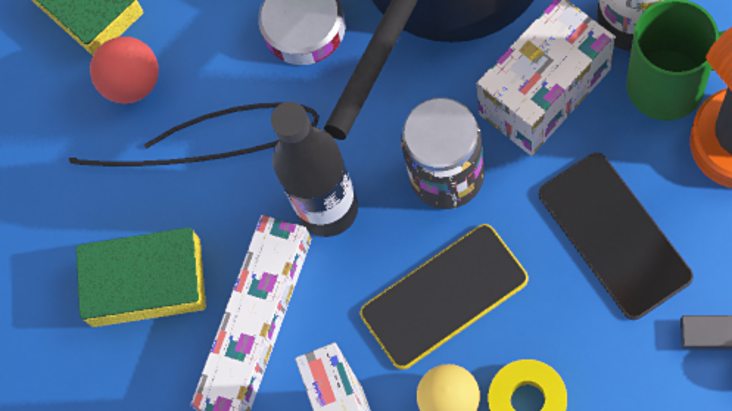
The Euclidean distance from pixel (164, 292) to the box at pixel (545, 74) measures 1.3 ft.
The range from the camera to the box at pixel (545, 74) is 4.2 ft.
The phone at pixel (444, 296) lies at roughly 4.3 ft from the camera.
